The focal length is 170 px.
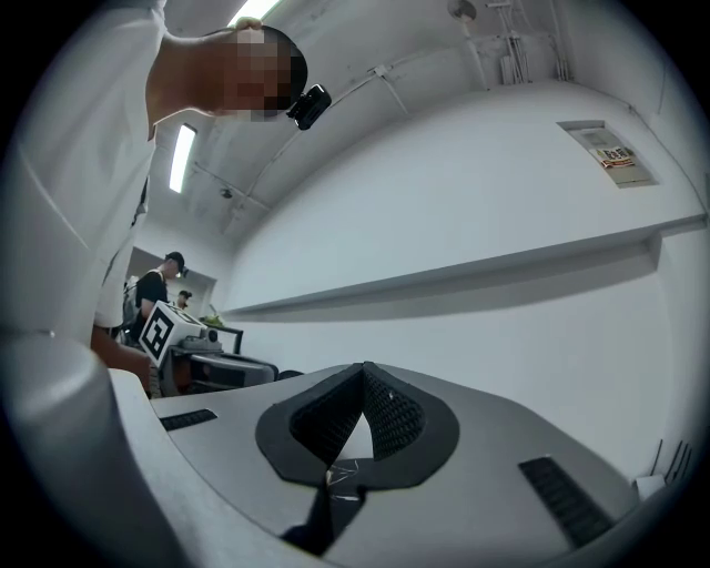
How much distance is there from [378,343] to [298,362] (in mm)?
695

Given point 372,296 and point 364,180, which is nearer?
point 372,296

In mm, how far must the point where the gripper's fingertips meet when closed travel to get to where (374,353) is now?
803

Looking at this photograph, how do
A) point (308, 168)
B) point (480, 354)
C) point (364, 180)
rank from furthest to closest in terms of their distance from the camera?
point (308, 168) → point (364, 180) → point (480, 354)

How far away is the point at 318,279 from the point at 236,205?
2461 millimetres

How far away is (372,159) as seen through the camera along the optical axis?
3.953 feet

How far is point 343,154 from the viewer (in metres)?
1.56

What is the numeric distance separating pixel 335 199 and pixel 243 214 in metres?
2.25

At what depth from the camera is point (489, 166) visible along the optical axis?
0.61m

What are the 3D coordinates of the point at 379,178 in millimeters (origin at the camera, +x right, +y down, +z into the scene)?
(140, -729, 1052)

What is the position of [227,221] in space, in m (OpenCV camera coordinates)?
(-2.559, -1.189, 2.649)

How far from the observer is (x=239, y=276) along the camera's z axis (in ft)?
7.79

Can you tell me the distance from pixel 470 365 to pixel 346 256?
0.83m

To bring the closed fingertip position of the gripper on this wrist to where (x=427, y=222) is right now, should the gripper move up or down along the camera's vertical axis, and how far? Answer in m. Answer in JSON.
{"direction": "up", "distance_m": 0.337}

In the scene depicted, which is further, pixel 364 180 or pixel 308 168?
pixel 308 168

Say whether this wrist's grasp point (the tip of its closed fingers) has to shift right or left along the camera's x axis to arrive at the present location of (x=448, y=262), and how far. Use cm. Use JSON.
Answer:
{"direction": "right", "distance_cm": 36.3}

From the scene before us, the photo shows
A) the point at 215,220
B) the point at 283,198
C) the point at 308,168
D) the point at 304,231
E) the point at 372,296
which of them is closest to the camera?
the point at 372,296

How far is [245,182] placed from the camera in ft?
6.15

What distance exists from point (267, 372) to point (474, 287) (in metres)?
0.79

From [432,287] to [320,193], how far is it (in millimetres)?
1381

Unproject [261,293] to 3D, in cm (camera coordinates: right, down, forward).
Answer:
(-101.5, 11.2, 157.4)

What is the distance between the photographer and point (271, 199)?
7.293ft

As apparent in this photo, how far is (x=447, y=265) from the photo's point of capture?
622 millimetres

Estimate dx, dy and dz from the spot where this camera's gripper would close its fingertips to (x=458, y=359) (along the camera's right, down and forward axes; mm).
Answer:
(417, 269, 494)

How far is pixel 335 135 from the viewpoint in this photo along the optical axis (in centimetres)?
141.9

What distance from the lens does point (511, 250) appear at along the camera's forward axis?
48.4 centimetres
